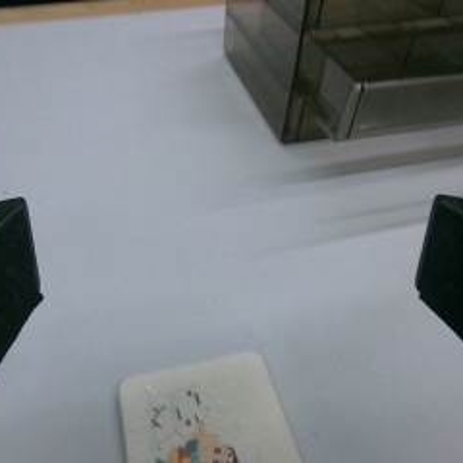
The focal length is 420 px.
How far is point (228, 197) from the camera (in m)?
0.24
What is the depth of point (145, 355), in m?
0.17
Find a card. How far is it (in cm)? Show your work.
Position in the image: (209, 409)
Endpoints: (120, 407), (280, 407)
Apparent span = 280 - 120 = 160 px
True span: about 6.0 cm
Distance = focal length * true span / apparent span = 420 * 6.0 / 160 = 15.8 cm
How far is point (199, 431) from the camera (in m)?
0.15
